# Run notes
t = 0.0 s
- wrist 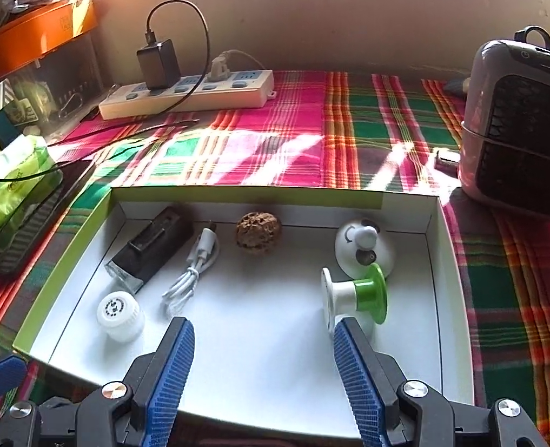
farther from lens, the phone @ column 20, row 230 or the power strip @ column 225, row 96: The power strip
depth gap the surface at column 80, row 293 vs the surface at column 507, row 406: 5.6 inches
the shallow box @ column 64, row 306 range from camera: 7.3 inches
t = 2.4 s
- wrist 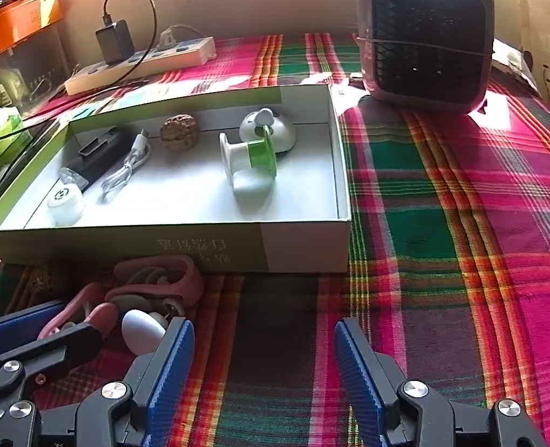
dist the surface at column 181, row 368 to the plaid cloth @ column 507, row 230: 7.4 inches
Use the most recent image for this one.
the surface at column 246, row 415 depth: 4.5 inches
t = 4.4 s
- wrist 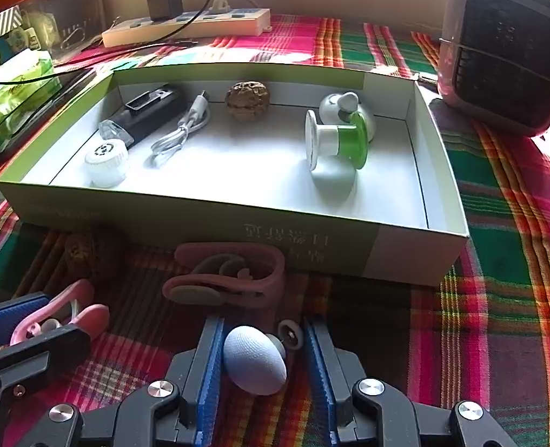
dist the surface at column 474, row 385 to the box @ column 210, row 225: 5.0 inches
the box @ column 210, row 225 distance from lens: 5.2 inches
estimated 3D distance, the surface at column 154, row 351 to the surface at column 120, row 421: 2.4 inches
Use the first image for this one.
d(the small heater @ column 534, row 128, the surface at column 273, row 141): 9.1 inches
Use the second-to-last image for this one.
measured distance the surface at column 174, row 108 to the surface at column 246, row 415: 9.0 inches
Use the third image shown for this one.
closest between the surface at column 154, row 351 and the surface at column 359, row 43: The surface at column 154, row 351
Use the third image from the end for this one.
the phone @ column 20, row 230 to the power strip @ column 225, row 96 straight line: 11.0 inches
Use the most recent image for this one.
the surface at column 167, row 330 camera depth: 5.0 inches
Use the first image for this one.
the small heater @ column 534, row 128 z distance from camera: 6.6 inches
